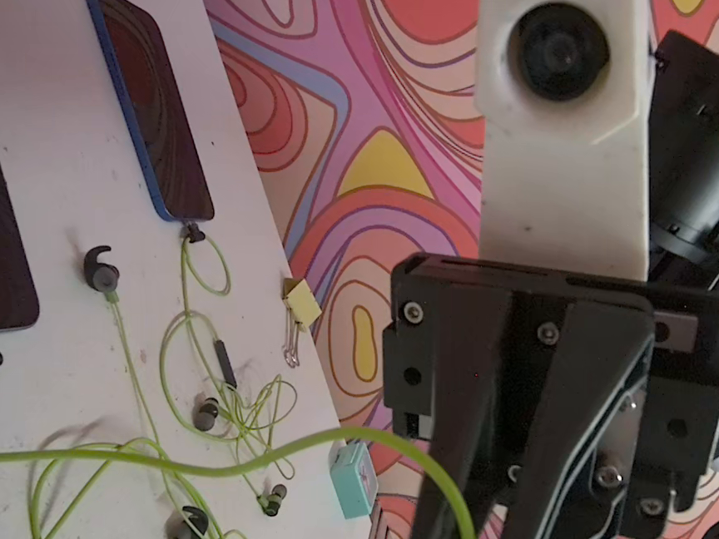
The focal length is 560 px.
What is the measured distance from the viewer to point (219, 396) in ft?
1.40

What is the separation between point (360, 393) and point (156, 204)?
39.4 centimetres

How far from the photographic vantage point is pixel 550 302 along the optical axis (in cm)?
14.9

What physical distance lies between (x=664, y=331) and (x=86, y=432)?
27.2 cm

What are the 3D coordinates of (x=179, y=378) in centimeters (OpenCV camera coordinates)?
(-11.4, 7.0, 38.5)

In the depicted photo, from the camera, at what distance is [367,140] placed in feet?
2.27

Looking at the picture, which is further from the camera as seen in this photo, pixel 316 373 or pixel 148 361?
pixel 316 373

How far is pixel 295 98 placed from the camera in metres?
0.70

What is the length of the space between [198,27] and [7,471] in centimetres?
45.6

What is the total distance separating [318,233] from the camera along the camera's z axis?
28.22 inches

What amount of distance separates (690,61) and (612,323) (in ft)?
0.37

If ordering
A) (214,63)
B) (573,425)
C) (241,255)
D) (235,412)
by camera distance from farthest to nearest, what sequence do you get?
(214,63) → (241,255) → (235,412) → (573,425)

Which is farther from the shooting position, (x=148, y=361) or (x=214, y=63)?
(x=214, y=63)

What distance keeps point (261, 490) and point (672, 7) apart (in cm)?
63.3

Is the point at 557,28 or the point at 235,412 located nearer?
the point at 557,28

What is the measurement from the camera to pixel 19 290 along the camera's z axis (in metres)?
0.28

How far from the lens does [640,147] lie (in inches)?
5.29

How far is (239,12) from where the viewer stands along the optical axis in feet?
2.29

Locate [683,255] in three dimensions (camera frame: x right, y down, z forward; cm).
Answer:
(13.2, -0.5, 21.1)

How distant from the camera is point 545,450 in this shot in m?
0.11

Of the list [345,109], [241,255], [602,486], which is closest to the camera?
[602,486]

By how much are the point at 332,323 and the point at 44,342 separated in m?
0.46

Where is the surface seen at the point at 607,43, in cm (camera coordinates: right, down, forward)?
(5.5, -4.5, 12.1)
